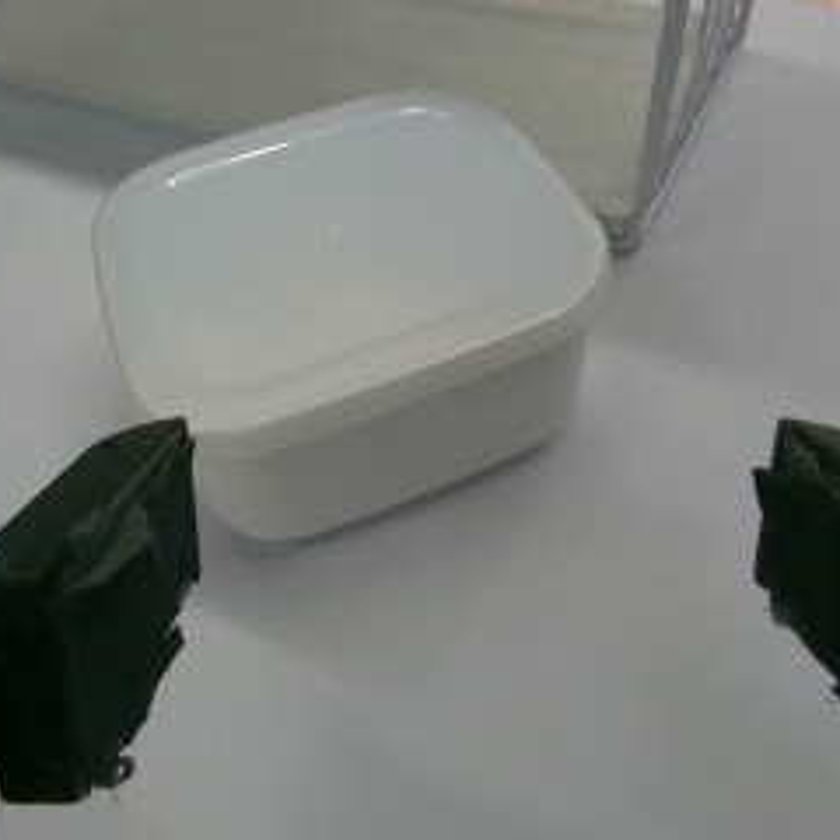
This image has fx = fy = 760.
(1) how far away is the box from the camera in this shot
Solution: 186 millimeters
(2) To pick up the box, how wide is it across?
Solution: 123 millimeters
